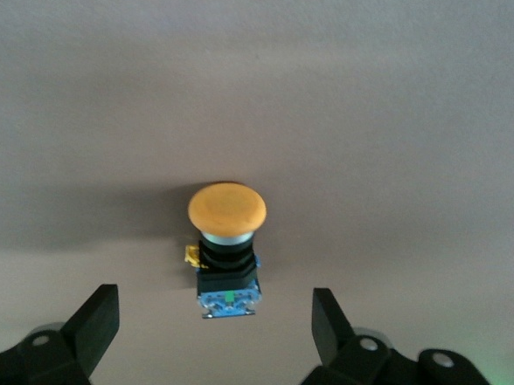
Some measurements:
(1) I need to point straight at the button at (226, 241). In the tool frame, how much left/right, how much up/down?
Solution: You'd move 0.005 m right and 0.031 m up.
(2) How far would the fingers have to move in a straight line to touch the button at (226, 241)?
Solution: Looks like 0.032 m.
